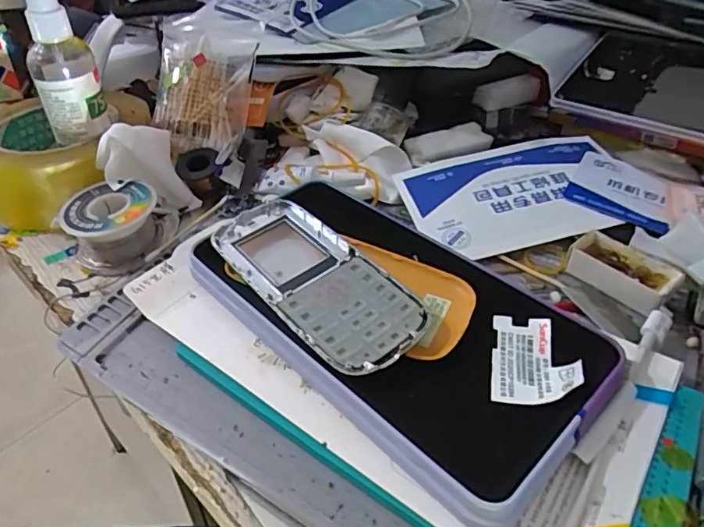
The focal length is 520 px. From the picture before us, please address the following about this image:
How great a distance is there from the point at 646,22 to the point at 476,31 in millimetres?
125

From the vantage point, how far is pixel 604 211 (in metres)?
0.306

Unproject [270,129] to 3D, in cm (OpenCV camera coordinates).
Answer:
(-6.2, -10.1, 38.3)

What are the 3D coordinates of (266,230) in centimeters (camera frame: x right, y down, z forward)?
(-4.6, -1.8, 27.2)

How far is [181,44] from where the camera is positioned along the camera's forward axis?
0.345 metres

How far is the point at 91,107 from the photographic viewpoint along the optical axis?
0.311 meters

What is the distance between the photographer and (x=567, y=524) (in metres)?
0.181

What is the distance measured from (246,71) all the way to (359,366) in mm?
228

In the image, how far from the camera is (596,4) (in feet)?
1.379

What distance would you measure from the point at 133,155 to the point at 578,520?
28.0cm

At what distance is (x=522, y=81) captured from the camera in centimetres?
40.2

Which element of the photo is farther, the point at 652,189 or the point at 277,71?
the point at 277,71

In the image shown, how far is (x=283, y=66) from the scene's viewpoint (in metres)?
0.377

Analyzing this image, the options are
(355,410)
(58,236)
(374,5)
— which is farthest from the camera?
(374,5)

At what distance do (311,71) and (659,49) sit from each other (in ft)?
0.854

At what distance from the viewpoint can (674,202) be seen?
30.8cm

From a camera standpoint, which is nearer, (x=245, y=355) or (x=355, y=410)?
(x=355, y=410)

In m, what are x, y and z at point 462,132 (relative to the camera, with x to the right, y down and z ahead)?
(0.076, -0.091, 0.361)

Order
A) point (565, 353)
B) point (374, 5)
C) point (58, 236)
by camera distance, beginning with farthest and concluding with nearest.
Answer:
point (374, 5), point (58, 236), point (565, 353)

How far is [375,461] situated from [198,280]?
127 mm

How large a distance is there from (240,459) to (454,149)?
23.8 centimetres

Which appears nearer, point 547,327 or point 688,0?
point 547,327

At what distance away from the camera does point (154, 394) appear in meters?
0.224
